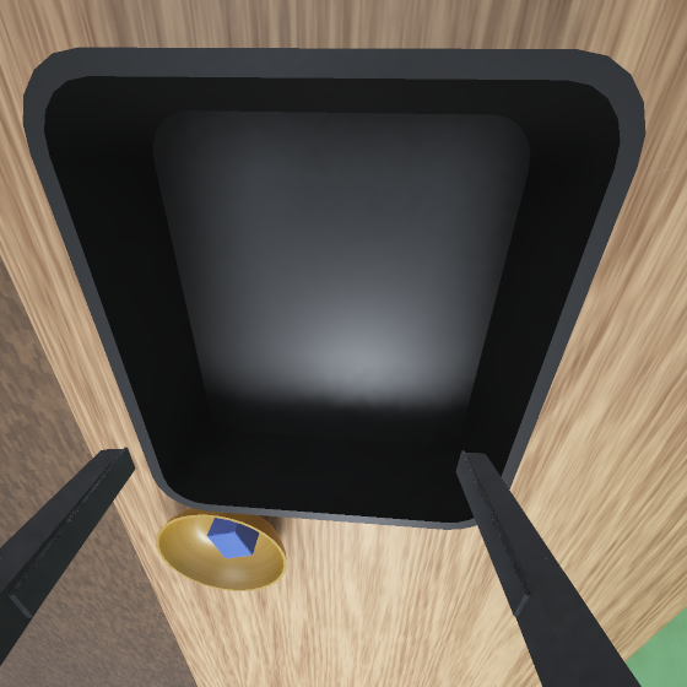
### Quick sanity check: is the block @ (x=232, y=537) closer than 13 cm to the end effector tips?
no

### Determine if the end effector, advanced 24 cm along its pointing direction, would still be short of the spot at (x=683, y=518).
no

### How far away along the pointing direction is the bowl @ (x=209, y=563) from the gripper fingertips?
Around 13.3 cm forward.

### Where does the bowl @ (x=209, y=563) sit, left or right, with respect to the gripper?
Left, I think.

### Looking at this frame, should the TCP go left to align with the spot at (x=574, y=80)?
no

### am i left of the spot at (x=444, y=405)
yes

